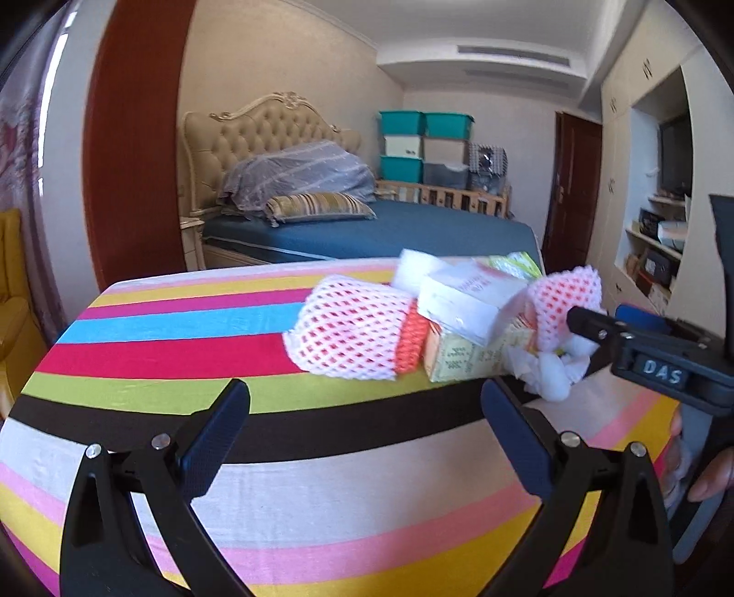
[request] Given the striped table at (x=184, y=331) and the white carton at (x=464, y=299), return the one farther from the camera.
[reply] My answer is the striped table.
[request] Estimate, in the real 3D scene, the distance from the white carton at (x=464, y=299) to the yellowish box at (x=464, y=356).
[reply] My estimate is 0.056 m.
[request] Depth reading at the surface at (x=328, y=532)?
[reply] Estimated at 0.118 m.
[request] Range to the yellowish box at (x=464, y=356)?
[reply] 0.221 m, roughly.
